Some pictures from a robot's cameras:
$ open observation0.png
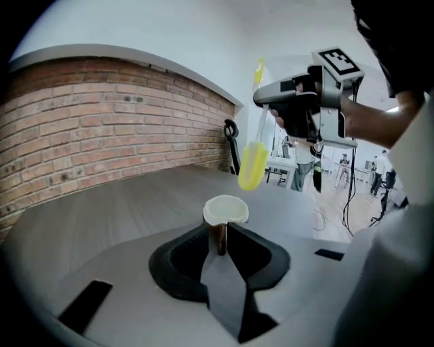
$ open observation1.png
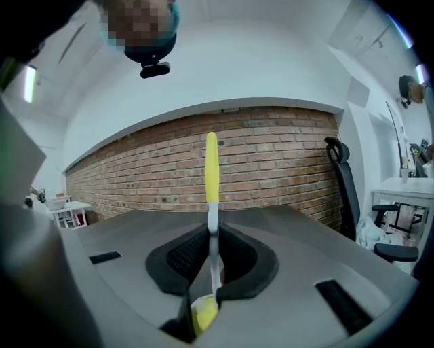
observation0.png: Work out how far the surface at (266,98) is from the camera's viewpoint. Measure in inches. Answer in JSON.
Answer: {"answer_in": 5.4}
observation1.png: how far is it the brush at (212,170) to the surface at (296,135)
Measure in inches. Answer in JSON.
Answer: {"answer_in": 31.3}
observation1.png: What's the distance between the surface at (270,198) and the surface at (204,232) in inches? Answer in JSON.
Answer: {"answer_in": 25.3}
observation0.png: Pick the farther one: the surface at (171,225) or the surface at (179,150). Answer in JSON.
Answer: {"answer": "surface at (179,150)"}
